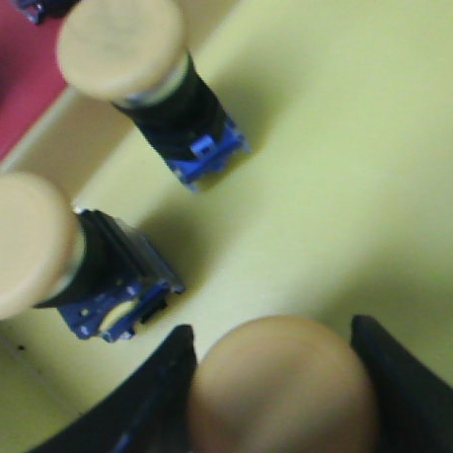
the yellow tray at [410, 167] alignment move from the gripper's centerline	Right: 0.050 m, then up: 0.027 m
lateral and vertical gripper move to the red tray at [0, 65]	Left: 0.133 m, then up: 0.060 m
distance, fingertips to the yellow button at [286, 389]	0.028 m
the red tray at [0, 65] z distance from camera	0.236 m
